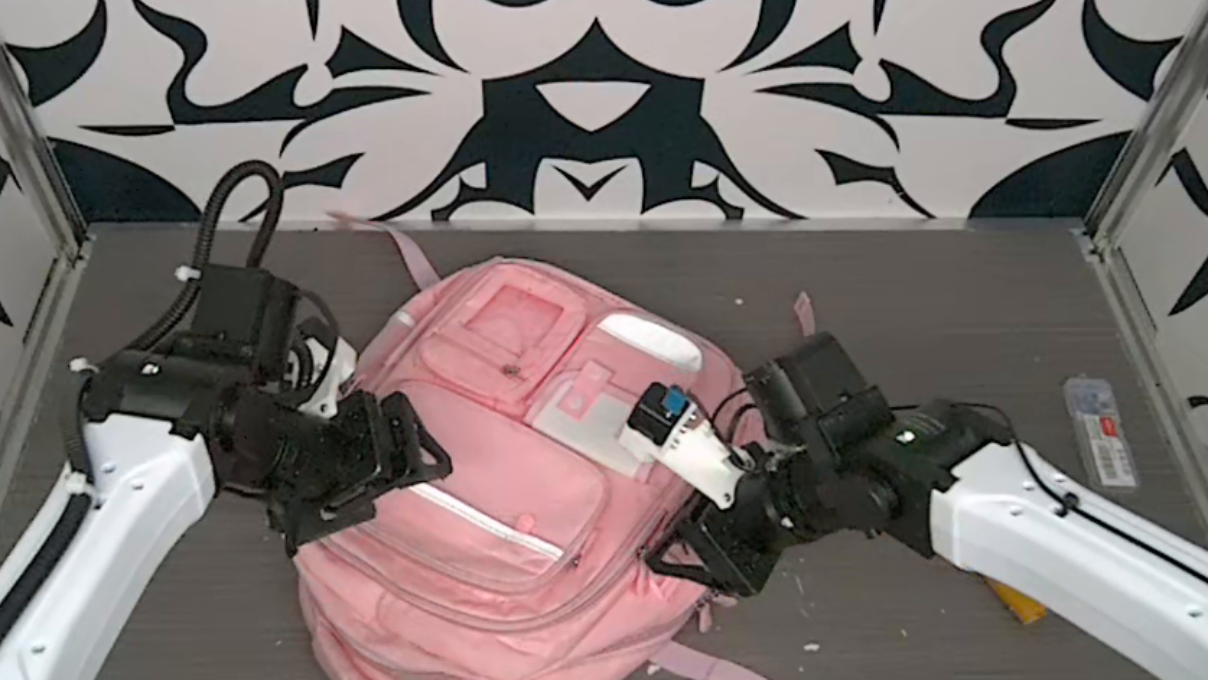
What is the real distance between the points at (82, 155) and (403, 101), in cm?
36.3
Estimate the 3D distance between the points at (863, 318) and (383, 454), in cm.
65.8
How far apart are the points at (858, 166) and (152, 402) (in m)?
0.895
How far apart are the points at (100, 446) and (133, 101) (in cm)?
72.0
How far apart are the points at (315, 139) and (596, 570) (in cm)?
60.9
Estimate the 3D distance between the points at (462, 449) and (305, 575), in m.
0.168
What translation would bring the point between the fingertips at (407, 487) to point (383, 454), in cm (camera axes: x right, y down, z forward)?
-0.4, -3.5, -9.5
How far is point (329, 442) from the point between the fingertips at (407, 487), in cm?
11.4
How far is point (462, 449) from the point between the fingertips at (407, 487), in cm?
13.1
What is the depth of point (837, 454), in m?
0.659
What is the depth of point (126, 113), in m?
1.164
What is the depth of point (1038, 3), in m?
1.083
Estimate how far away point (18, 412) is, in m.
1.148
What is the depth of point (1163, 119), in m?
1.146
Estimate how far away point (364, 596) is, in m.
0.862
